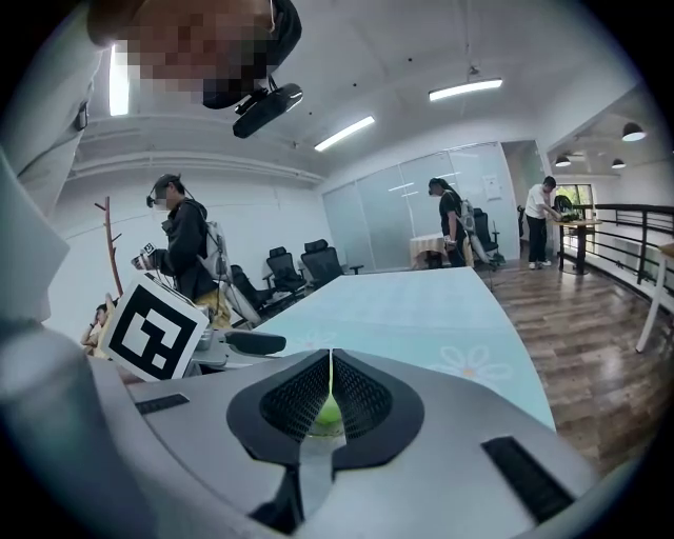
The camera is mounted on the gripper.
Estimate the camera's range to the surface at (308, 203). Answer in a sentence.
The estimated depth of the surface at (308, 203) from the camera is 12.2ft.
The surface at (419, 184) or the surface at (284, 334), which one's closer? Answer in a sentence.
Between the surface at (419, 184) and the surface at (284, 334), the nearer to the camera turns out to be the surface at (284, 334).
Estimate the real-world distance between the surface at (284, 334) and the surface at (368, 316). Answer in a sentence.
In the real scene, the surface at (284, 334) and the surface at (368, 316) are separated by 1.0ft, point to point.
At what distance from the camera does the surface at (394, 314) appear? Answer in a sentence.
Judging by eye, the surface at (394, 314) is 1.7ft from the camera.
